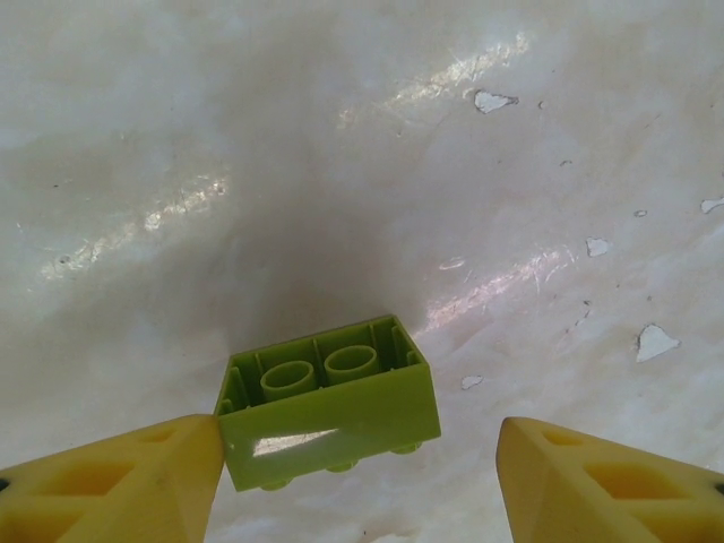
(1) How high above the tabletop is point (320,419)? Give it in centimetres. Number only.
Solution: 3.2
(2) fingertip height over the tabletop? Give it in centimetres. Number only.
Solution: 3.6
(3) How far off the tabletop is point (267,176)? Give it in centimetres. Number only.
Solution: 0.0
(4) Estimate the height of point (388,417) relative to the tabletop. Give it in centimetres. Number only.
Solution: 3.3
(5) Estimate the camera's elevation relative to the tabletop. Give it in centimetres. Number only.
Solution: 11.5
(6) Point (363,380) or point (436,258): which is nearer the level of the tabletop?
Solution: point (436,258)
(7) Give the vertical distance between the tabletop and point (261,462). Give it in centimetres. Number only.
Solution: 3.2
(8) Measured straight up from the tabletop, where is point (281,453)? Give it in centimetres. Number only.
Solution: 3.2
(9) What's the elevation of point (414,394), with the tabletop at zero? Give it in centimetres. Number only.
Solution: 3.3
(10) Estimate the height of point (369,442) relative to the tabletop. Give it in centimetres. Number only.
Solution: 3.3
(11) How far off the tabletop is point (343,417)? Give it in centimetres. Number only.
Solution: 3.2
